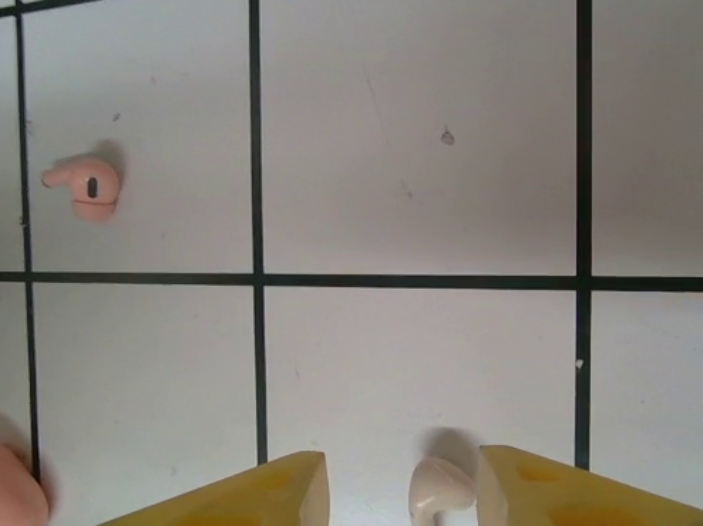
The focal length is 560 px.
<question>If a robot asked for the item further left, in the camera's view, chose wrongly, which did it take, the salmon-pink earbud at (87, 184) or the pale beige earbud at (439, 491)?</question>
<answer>The pale beige earbud</answer>
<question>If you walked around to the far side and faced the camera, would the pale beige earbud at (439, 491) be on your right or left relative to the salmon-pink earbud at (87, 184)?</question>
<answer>Left</answer>
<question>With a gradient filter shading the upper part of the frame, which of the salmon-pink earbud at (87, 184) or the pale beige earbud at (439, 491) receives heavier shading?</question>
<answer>The salmon-pink earbud</answer>
